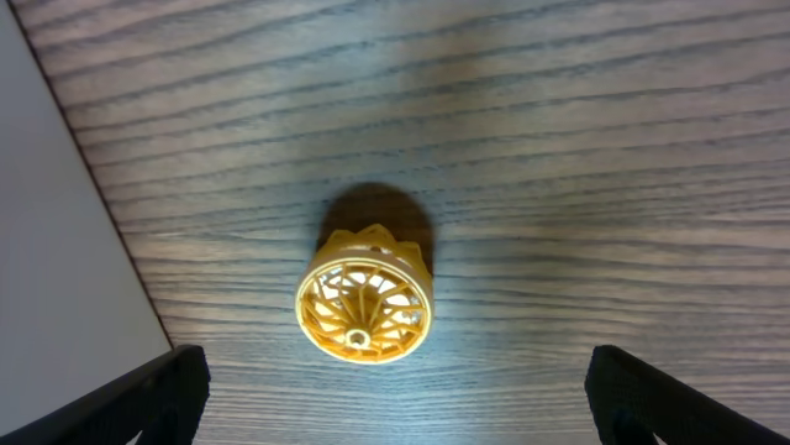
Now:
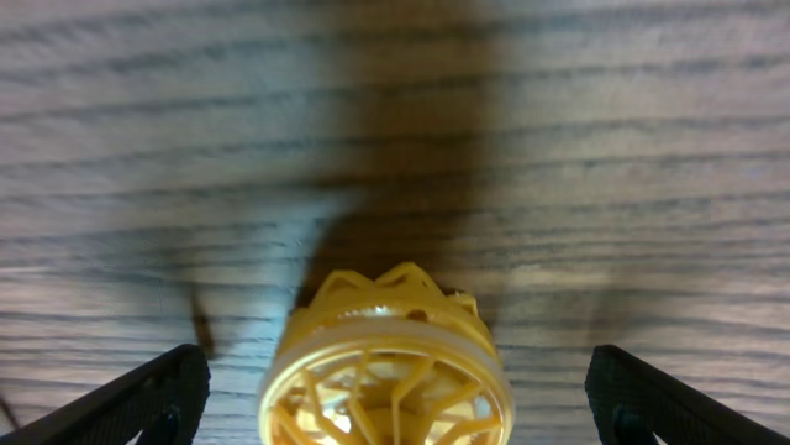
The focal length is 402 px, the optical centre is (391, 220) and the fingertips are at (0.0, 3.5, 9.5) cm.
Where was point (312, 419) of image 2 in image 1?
[322, 305]
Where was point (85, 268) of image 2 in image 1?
[202, 232]
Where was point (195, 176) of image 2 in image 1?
[256, 179]
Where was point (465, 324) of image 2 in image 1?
[402, 254]
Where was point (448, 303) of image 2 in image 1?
[396, 245]
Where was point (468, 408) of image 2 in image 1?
[403, 298]
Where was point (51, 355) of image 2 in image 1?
[183, 284]
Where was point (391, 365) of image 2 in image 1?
[359, 274]
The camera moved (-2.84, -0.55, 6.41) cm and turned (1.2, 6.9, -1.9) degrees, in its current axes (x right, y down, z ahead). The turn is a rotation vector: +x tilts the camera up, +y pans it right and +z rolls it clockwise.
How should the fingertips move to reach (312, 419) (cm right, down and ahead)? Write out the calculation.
Same point in image 1: (322, 305)
Lens distortion: small
Without the rotation = (322, 305) rotated by (-1.2, -6.9, 1.9) degrees = (267, 313)
Shift in y = 313 - 419 = -106 px
Pixels from centre = 313 - 220 = 93 px
Depth = (focal length · move down - pixels from centre · move ahead) / shift = (402 · (-0.55) - 93 · 6.41) / (-106) = (-221.1 - 596.13) / (-106) = -817.23 / (-106) = 7.7 cm
Right of the camera = (x - centre x) · depth / focal length = (312 - 391) · 7.7 / 402 = -1.5 cm
Down from the camera = (y - centre y) · depth / focal length = (419 - 220) · 7.7 / 402 = 3.8 cm
From the fingertips = (right, down, depth) - fingertips = (-1.5, 3.8, 7.7) - (0.0, 3.5, 9.5) = (-1.5, 0.3, -1.8) cm
Between the fingers? yes
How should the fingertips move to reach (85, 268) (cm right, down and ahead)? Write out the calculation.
Same point in image 1: (202, 232)
Lens distortion: small
Without the rotation = (202, 232) rotated by (-1.2, -6.9, 1.9) degrees = (138, 234)
Shift in x = 138 - 85 = 53 px
Pixels from centre = 138 - 391 = -253 px
Depth = (focal length · move right - pixels from centre · move ahead) / shift = (402 · (-2.84) - (-253) · 6.41) / 53 = (-1141.68 - (-1621.73)) / 53 = 480.05 / 53 = 9.1 cm
Right of the camera = (x - centre x) · depth / focal length = (85 - 391) · 9.1 / 402 = -6.9 cm
Down from the camera = (y - centre y) · depth / focal length = (268 - 220) · 9.1 / 402 = 1.1 cm
From the fingertips = (right, down, depth) - fingertips = (-6.9, 1.1, 9.1) - (0.0, 3.5, 9.5) = (-6.9, -2.4, -0.4) cm
Between the fingers? no
